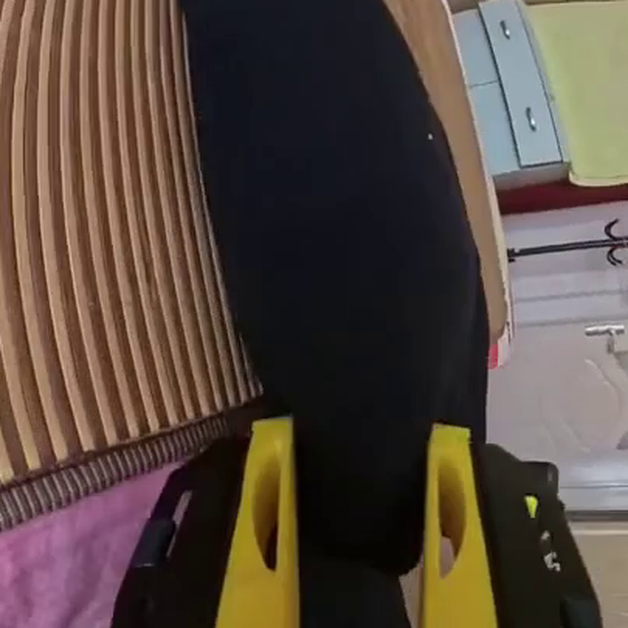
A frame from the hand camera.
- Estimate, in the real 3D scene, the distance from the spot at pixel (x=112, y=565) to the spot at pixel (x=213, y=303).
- Around 115 mm
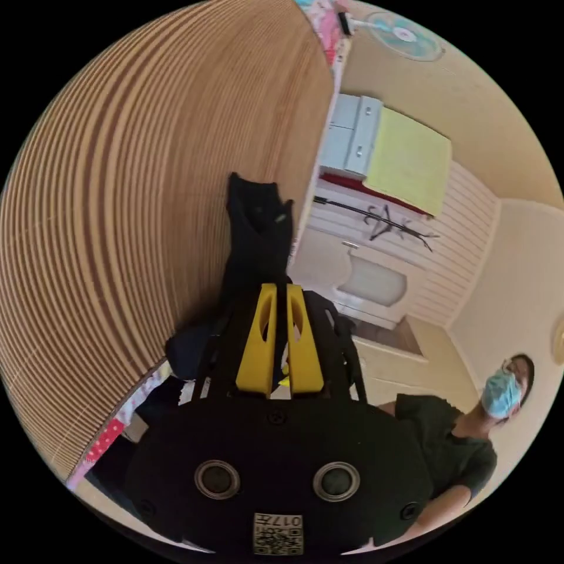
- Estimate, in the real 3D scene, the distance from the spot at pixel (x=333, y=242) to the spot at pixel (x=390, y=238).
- Around 721 mm
